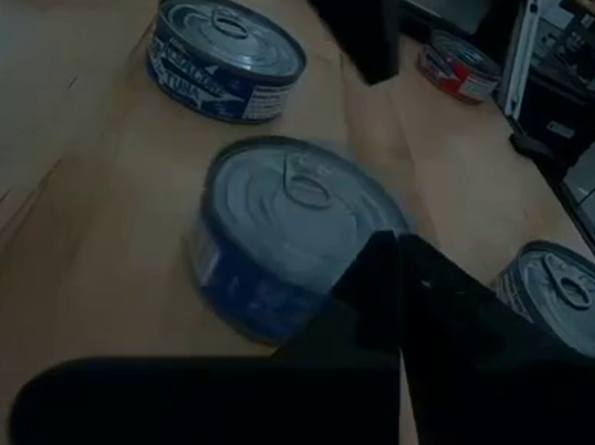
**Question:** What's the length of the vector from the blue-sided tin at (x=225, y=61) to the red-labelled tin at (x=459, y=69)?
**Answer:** ~10.8 inches

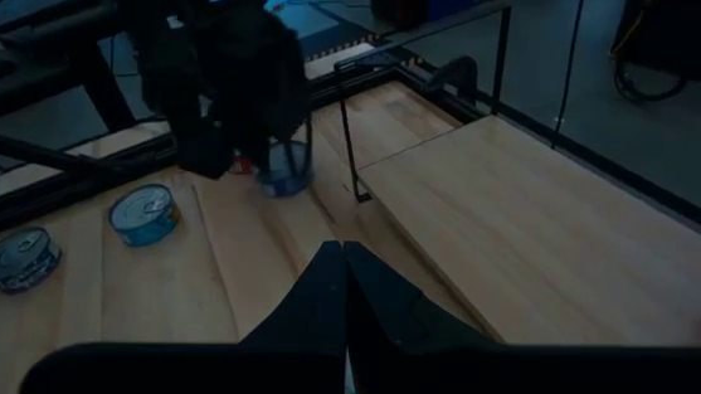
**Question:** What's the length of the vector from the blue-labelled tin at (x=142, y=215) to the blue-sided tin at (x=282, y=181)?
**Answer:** ~7.2 inches

